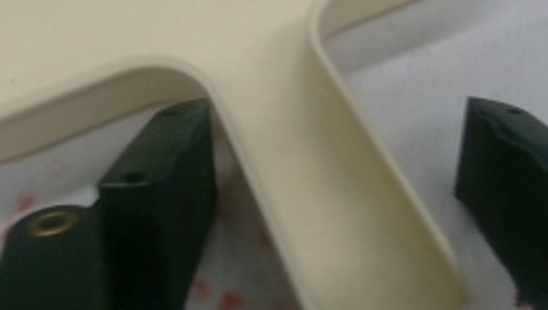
Prompt: Guess how far the surface at (326, 123) is from the lens.
Response: 11 centimeters

Prompt: Distance to the surface at (522, 22) exceeds distance to the surface at (494, 223) by how much?
Response: 4 centimeters

Prompt: distance the surface at (206, 116) and the surface at (522, 22)
Response: 9 centimeters

Prompt: Depth estimate for the surface at (346, 232), please.
Response: 10 centimeters

Prompt: Find the depth of the surface at (300, 175).
Response: 11 centimeters

Prompt: Would you say the surface at (446, 263) lies more than 5 centimeters from where the camera is? (Y/N)
Response: Y

